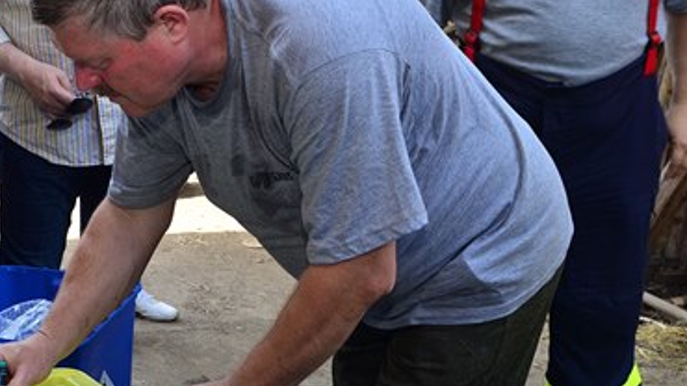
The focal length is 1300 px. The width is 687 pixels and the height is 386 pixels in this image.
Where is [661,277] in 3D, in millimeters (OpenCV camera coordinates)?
(1447, 384, 5923)

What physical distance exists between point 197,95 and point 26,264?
1723 mm

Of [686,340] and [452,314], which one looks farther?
[686,340]

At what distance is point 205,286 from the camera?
5.66 m

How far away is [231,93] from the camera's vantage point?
212 cm

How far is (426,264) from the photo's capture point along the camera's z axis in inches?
89.1

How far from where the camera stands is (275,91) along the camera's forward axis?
2.05m

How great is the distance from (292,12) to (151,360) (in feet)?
9.50

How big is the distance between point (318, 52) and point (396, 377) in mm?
687

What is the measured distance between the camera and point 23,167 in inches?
145

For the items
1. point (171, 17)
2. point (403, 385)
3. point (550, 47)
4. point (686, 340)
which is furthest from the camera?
point (686, 340)

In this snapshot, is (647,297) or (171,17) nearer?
(171,17)

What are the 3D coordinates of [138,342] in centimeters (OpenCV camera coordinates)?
(-77, 56, 488)

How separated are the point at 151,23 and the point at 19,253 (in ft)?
6.30

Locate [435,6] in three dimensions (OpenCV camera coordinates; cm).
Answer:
(24, -49, 343)

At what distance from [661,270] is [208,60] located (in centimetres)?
424

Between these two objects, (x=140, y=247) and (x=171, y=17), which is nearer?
(x=171, y=17)

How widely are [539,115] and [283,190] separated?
1317 mm

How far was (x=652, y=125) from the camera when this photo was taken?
137 inches

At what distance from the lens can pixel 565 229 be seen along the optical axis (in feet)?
8.15

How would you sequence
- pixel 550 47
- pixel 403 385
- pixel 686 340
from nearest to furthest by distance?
pixel 403 385 → pixel 550 47 → pixel 686 340

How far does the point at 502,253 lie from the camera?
2.31 meters

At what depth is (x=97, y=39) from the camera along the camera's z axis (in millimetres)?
1967
